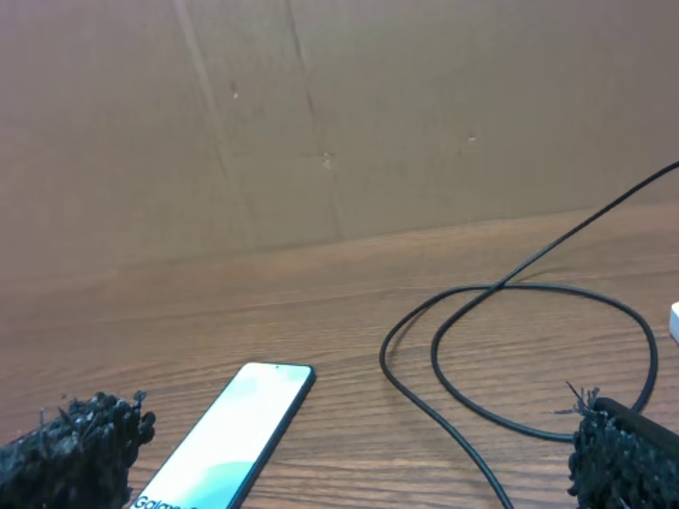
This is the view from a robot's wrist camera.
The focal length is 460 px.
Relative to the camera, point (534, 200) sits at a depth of 0.583 m.
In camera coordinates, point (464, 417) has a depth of 0.324 m.
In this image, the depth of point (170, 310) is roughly 0.588 m.
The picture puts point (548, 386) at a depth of 0.329 m.
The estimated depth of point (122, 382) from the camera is 0.469 m.
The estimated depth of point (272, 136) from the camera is 0.623 m.
